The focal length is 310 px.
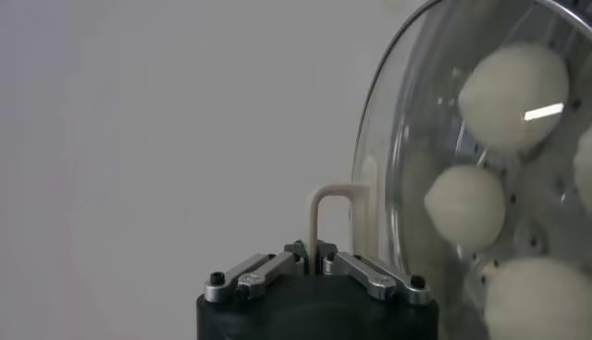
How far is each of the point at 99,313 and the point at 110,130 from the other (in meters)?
0.319

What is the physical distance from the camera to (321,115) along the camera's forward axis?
56.3 cm

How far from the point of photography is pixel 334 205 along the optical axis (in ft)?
1.792

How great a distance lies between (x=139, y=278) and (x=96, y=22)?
465 millimetres

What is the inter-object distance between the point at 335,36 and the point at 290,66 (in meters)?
0.095

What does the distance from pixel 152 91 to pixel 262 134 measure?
8.41 inches

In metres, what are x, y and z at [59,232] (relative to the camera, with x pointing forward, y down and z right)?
(0.536, 0.109, -0.423)

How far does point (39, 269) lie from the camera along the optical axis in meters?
0.528

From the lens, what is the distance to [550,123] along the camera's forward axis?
0.728 ft

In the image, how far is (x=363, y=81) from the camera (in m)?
0.563

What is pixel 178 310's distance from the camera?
516 mm

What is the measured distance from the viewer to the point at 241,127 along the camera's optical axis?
22.04 inches

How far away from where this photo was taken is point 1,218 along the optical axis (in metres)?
0.535

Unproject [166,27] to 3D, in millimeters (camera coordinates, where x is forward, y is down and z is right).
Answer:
(547, -261, -236)

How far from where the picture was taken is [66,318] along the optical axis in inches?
20.29

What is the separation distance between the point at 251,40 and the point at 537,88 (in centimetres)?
46.1

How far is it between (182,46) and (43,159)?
0.325m

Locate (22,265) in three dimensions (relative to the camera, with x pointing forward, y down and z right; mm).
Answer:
(527, 165, -481)

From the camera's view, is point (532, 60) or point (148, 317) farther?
point (148, 317)

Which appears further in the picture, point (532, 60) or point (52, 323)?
point (52, 323)
